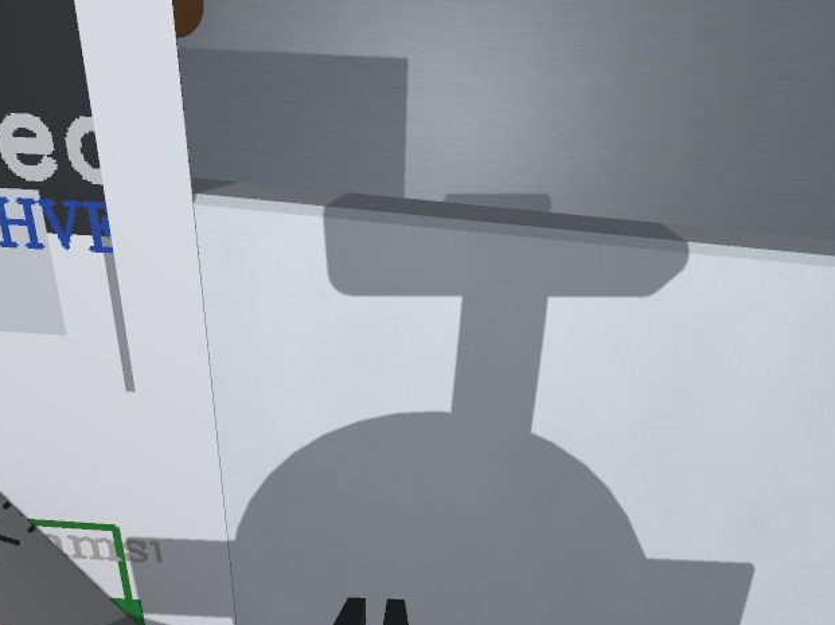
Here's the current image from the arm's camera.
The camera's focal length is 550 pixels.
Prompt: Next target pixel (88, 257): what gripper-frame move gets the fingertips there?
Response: left by 6.7cm, up by 4.7cm and forward by 4.7cm

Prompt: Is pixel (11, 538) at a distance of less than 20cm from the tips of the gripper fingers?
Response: yes

